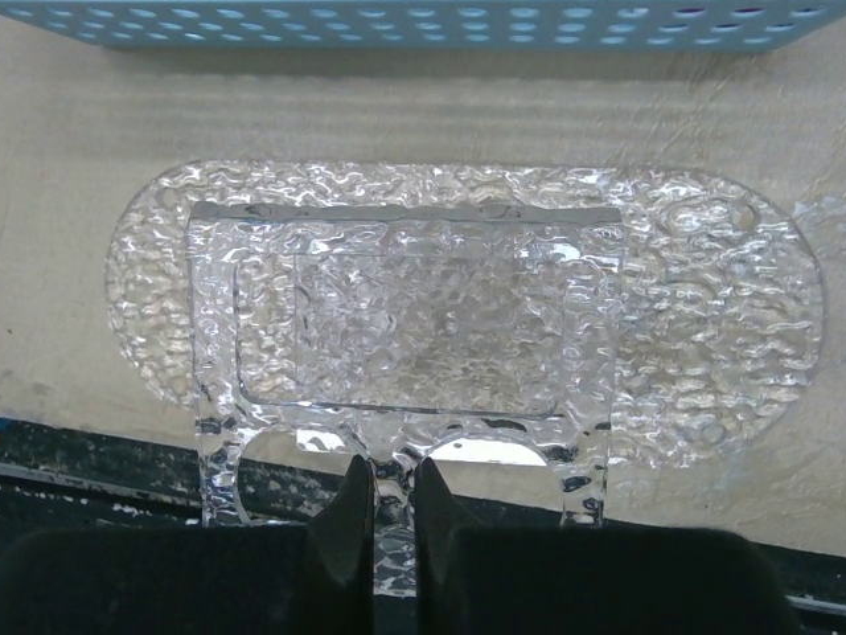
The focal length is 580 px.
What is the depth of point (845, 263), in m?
0.208
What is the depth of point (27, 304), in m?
0.271
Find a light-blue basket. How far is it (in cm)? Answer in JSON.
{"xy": [640, 25], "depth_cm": 16.1}
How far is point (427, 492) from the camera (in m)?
0.111
